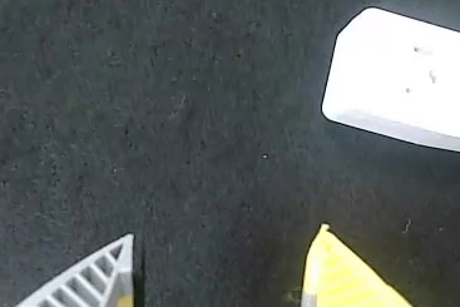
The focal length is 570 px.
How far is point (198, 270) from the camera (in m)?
0.171
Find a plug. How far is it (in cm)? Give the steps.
Position in the image: (411, 80)
Opposite edges: (417, 143), (448, 30)
Size in pixels = √((448 - 417)² + (143 - 30)²) = 117 px
True size ≈ 3.2 cm
Distance from the camera = focal length · true size / size in pixels = 570 · 3.2 / 117 = 15.6 cm
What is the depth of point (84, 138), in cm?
17.8
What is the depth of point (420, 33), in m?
0.156
